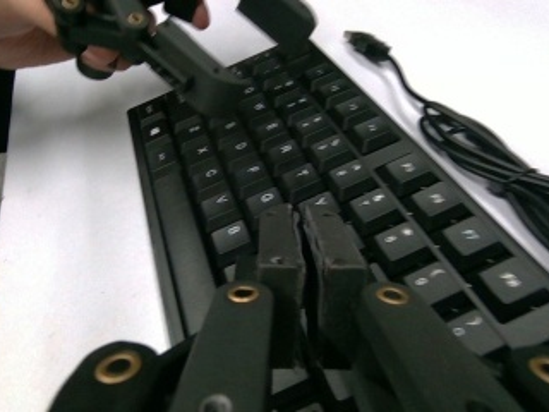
How much distance separates the camera from pixel (67, 256) (m)? Leave out the unit.
0.189
Would pixel (229, 217) be more than 0.1 m from the camera in this shot?
yes
How far do you reckon pixel (520, 203) is from pixel (115, 273) (m)? Leave out the unit.
0.182
